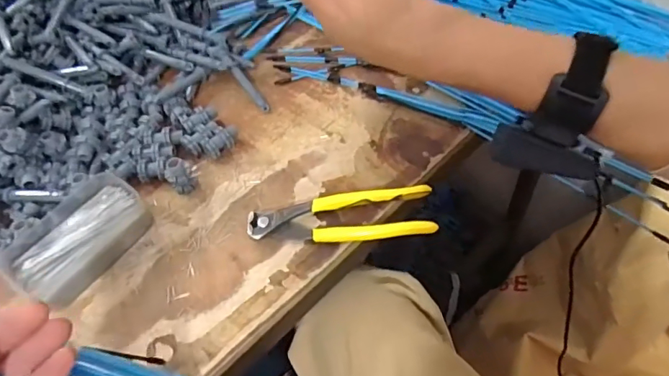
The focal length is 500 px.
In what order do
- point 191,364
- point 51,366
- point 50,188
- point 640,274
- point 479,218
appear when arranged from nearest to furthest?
point 51,366
point 191,364
point 50,188
point 640,274
point 479,218

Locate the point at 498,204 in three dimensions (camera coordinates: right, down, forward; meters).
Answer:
(0.365, 0.036, 1.101)

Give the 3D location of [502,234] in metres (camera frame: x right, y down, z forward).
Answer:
(0.376, 0.103, 1.110)

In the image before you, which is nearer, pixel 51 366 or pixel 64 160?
pixel 51 366

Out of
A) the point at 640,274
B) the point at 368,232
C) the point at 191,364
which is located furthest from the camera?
the point at 640,274

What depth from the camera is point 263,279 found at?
437mm

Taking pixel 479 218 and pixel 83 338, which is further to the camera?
pixel 479 218

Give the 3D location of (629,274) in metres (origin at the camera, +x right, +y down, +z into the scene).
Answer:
(0.373, 0.108, 0.623)

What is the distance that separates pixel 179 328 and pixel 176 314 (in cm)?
1.4

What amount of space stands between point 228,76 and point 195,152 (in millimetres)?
119

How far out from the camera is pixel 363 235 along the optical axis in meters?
0.448

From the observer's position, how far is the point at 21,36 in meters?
0.562

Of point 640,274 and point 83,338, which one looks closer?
point 83,338

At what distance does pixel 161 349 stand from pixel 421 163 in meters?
0.283

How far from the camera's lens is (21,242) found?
0.455m

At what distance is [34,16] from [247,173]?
0.318m

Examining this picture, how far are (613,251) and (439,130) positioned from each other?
1.153 feet

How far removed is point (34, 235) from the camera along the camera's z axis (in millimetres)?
461

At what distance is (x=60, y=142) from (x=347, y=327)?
344mm

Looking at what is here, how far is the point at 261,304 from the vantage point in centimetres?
42.3

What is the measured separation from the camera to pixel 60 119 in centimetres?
54.3

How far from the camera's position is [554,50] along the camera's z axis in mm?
308

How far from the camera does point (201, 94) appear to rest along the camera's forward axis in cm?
57.8
